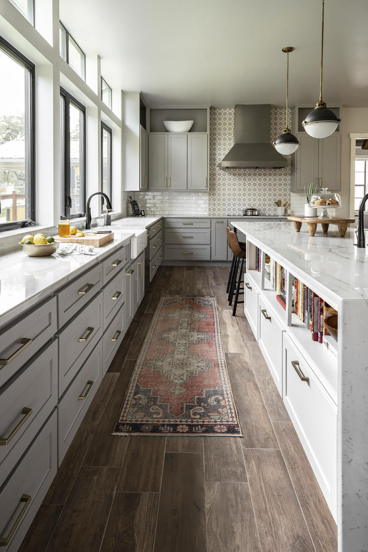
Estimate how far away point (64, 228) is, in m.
2.824
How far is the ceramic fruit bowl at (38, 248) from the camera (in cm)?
216.6
